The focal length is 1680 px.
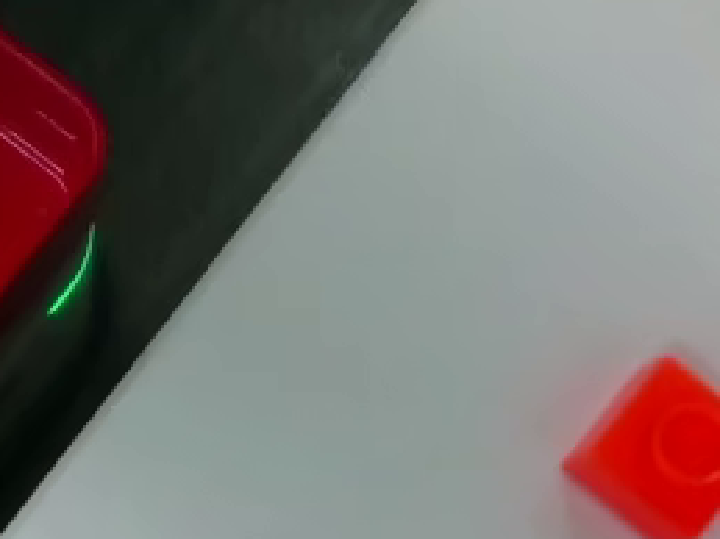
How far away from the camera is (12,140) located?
2.359 feet

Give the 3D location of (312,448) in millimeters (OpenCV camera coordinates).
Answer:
(-5, 20, 190)

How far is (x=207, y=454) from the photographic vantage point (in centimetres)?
18.8

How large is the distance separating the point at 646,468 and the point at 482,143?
42 mm

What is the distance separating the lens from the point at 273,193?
0.648 ft

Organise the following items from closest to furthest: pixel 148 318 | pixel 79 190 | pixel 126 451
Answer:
1. pixel 126 451
2. pixel 79 190
3. pixel 148 318

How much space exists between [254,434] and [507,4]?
0.060 meters

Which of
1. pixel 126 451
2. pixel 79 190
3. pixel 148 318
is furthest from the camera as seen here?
pixel 148 318

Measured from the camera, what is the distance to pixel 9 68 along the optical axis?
25.94 inches

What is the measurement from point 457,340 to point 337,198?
0.070ft

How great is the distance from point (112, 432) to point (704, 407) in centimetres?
6.6

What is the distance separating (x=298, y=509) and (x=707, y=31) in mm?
76

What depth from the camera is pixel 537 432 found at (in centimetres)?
19.4

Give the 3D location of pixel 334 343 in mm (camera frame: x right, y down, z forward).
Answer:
(-3, 8, 193)

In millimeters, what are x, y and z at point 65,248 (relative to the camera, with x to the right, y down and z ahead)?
(-115, -9, 651)

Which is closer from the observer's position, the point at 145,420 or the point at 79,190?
the point at 145,420

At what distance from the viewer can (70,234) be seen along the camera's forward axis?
647 millimetres

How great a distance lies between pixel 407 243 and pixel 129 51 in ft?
2.436

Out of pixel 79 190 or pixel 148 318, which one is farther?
pixel 148 318

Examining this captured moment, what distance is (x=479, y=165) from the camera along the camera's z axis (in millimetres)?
201

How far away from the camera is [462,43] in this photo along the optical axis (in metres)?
0.204

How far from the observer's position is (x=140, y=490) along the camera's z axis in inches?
7.30
